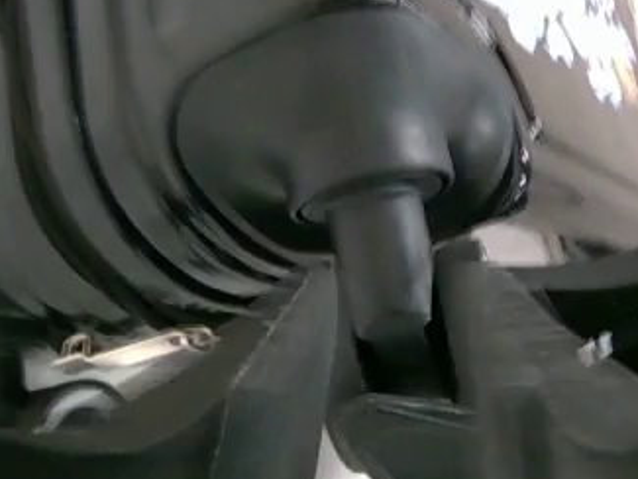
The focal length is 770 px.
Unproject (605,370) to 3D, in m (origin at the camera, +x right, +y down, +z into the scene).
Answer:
(0.034, 0.015, 0.087)

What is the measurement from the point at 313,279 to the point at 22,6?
0.562ft

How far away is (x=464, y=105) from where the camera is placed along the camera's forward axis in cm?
21.9

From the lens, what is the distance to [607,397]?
77 mm

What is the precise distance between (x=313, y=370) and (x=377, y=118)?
85mm

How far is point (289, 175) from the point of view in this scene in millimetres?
209

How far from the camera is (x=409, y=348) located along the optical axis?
0.198 metres

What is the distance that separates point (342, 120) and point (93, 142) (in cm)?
8.3

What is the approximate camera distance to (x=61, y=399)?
12.53 inches

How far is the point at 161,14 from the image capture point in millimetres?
231

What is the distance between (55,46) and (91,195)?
4.9cm

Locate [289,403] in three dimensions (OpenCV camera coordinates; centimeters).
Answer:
(-0.4, 2.4, 11.4)

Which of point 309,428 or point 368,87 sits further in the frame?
point 368,87

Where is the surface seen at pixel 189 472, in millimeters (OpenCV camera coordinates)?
(-11, 20, 70)

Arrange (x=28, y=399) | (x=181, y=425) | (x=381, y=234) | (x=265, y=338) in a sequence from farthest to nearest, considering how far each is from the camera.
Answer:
(x=28, y=399)
(x=381, y=234)
(x=265, y=338)
(x=181, y=425)

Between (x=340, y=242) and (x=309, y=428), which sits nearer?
(x=309, y=428)

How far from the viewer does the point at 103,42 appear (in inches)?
9.51

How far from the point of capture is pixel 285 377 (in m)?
0.110

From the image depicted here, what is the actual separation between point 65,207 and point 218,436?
0.187 meters

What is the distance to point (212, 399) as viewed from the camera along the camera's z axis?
83mm

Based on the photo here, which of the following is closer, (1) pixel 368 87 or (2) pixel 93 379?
(1) pixel 368 87

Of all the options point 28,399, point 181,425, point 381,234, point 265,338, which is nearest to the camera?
point 181,425

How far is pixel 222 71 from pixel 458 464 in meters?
0.124
